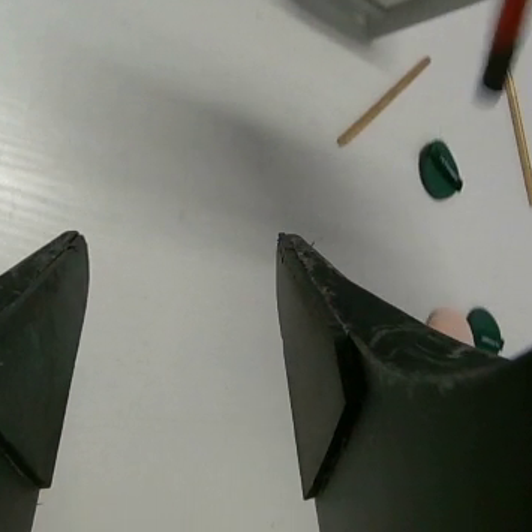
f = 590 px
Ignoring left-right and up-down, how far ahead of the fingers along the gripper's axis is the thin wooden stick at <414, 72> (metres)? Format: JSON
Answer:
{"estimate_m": 0.308}
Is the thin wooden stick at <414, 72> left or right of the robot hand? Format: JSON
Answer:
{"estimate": "right"}
